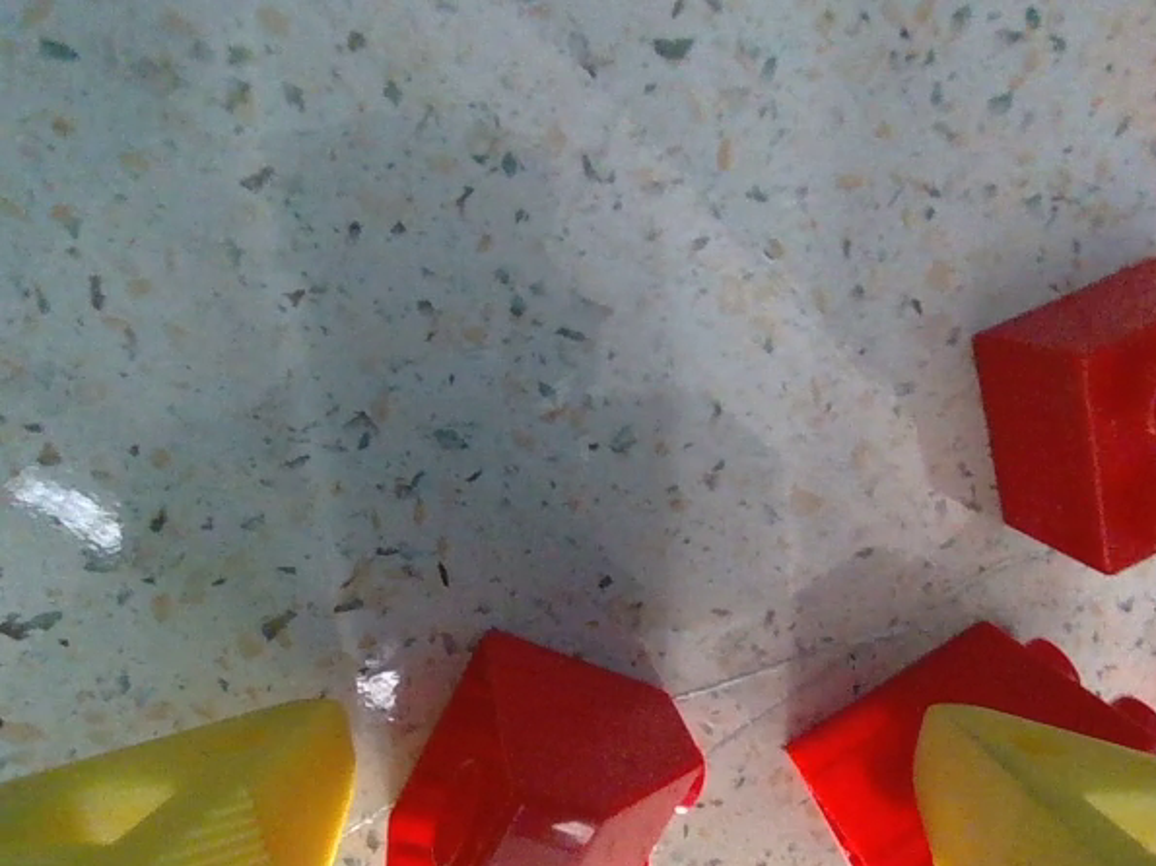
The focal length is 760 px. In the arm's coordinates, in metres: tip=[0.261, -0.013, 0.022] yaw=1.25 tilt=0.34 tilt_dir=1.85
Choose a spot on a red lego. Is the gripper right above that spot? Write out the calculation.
Red lego: at (537, 804)
Spot straight below the gripper: (631, 742)
Error right in the image: about -0.013 m
Error up in the image: about 0.005 m, after correcting for the viewing angle (in raw pixels, the point is below the landing spot)
Image right, in the arm's axes = (cos(yaw), sin(yaw)) = (cos(1.25), sin(1.25)) = (0.315, 0.949)
Image up, in the arm's axes = (-sin(yaw), cos(yaw)) = (-0.949, 0.315)
Move = error right * image right + error up * image up = -0.013 * (0.315, 0.949) + 0.005 * (-0.949, 0.315) = (-0.009, -0.011) m
Target = tip + move = (0.261, -0.013) + (-0.009, -0.011) = (0.252, -0.024) m
Distance to move = sqrt((-0.009)^2 + (-0.011)^2) = 0.014 m
Lined up (within 0.02 m)? 0.014 < 0.02, so yes
